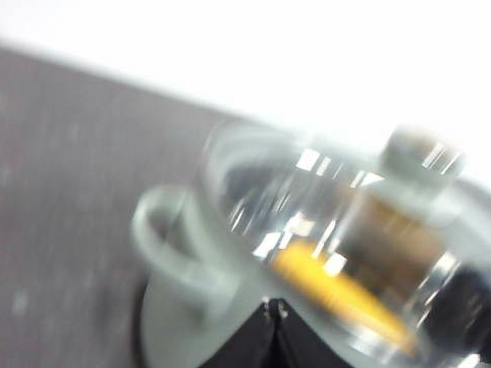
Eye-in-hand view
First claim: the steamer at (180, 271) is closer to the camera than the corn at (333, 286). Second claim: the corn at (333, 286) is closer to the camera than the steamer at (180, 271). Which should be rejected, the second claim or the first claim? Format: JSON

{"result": "the second claim"}

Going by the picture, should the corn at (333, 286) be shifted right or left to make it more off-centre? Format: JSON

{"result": "right"}

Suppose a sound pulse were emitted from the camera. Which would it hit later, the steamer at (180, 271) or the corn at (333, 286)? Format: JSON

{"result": "the corn"}

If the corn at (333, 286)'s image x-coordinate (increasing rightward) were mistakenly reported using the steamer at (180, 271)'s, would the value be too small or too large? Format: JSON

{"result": "too small"}

